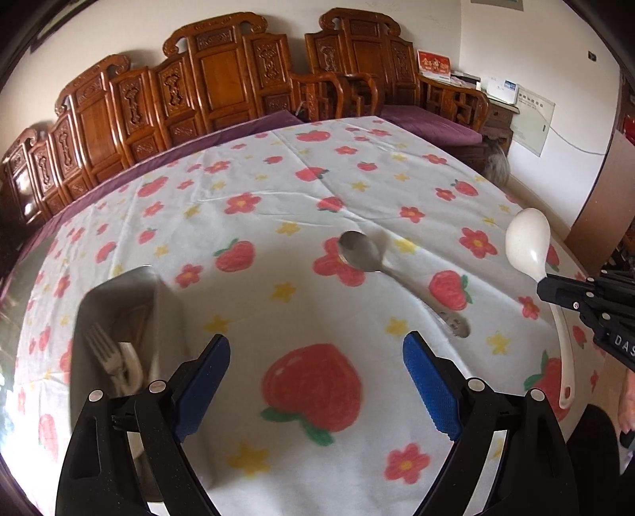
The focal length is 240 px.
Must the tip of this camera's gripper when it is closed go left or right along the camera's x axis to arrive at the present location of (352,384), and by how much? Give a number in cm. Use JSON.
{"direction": "right", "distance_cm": 2.8}

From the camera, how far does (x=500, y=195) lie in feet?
1.130

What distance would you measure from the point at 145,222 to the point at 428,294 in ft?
1.424

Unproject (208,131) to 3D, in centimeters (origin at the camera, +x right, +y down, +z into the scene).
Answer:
(-53.1, -67.5, 96.6)

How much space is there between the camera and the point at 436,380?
78mm

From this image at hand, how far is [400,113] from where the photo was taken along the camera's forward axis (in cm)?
95.0

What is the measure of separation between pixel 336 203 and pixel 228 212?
152 mm

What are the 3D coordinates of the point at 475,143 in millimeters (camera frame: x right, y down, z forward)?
(724, -582, 833)

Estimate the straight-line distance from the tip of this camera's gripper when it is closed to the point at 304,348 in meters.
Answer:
0.076

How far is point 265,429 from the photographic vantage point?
6.11 inches

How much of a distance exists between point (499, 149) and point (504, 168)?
0.141 metres

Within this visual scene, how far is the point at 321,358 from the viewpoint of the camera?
0.192 metres

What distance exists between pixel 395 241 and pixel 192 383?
0.253 metres

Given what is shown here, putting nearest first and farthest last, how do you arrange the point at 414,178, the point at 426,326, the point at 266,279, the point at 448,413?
the point at 448,413, the point at 426,326, the point at 266,279, the point at 414,178

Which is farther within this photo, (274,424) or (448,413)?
(274,424)

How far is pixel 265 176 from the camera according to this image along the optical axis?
0.387 metres

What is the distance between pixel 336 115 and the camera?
0.687m

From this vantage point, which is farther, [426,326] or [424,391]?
[426,326]

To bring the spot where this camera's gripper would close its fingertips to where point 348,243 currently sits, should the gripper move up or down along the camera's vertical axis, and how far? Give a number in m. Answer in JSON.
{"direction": "up", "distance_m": 0.063}

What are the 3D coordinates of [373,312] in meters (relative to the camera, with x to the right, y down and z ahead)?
(0.051, 0.039, 0.218)

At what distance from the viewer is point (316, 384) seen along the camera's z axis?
0.179 metres

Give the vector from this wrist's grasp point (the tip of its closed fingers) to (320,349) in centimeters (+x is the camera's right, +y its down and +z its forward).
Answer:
(0.3, 3.2, 6.7)

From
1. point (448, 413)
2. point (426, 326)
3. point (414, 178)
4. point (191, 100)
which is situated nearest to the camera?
point (448, 413)

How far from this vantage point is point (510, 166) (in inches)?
48.22

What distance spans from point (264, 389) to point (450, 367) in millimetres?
147

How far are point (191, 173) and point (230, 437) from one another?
478mm
